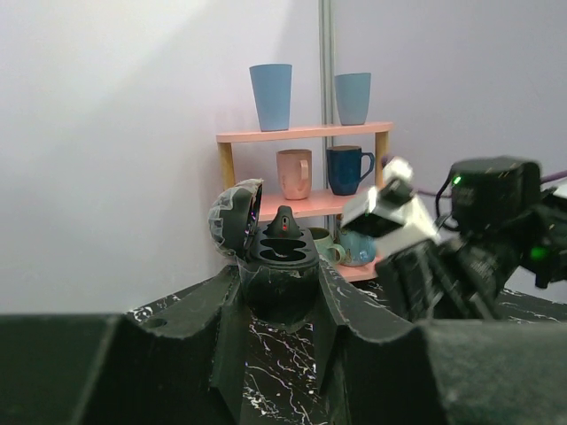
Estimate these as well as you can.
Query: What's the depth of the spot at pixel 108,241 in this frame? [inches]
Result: About 27.5in.
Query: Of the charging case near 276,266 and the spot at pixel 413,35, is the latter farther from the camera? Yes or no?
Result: Yes.
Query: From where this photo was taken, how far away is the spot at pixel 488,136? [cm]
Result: About 76.1cm.
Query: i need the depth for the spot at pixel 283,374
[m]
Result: About 0.547m.
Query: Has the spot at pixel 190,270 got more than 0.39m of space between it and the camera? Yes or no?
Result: Yes.
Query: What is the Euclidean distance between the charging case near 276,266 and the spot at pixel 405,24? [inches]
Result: About 36.1in.
